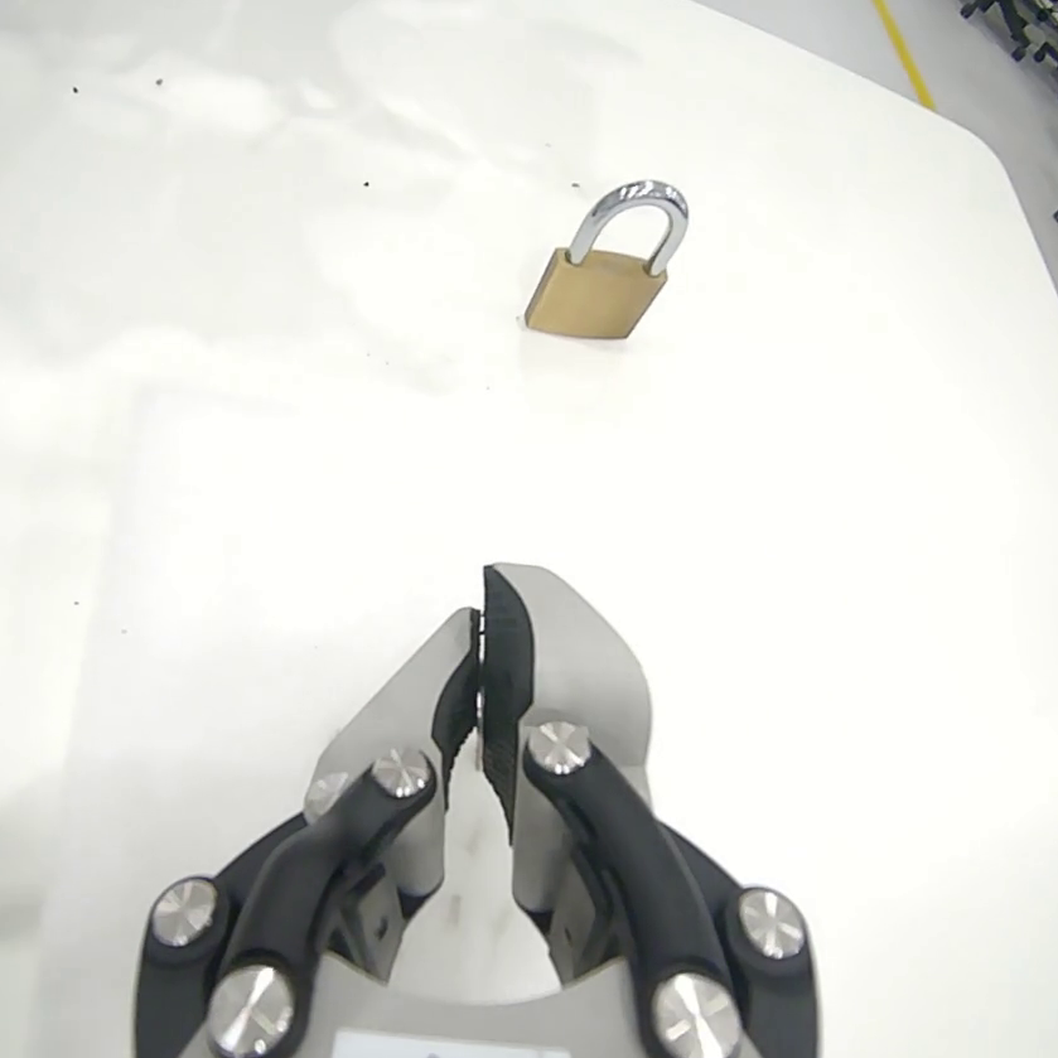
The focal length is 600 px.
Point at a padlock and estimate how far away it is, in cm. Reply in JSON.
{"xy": [592, 295], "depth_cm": 22.2}
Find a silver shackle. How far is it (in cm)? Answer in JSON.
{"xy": [637, 193], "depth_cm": 18.9}
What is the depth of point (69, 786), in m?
0.150
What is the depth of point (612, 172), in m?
0.280
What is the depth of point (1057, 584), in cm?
28.2
